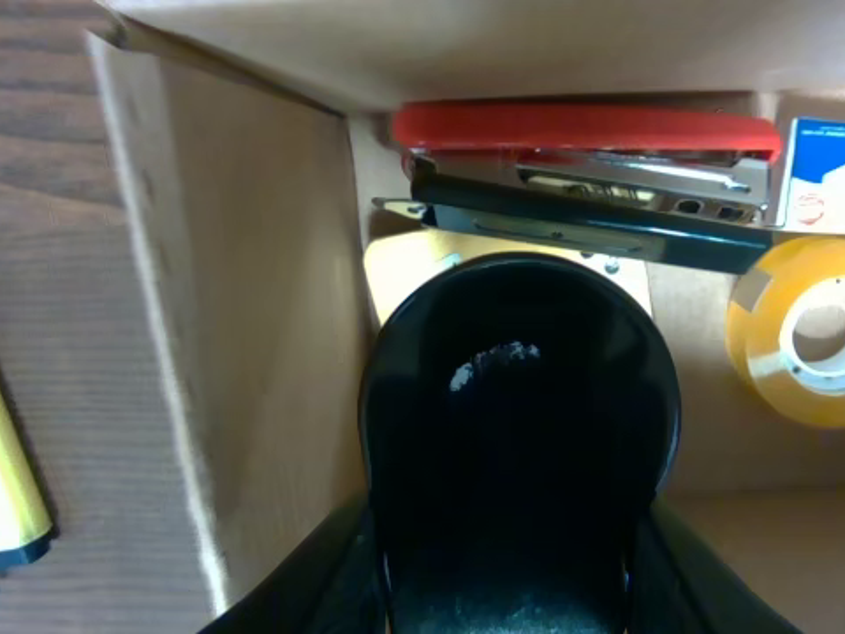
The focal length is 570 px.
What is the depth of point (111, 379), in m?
0.191
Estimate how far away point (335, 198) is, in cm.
15.6
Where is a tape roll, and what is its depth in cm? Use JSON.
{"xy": [833, 393], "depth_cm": 17.0}
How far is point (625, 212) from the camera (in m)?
0.145
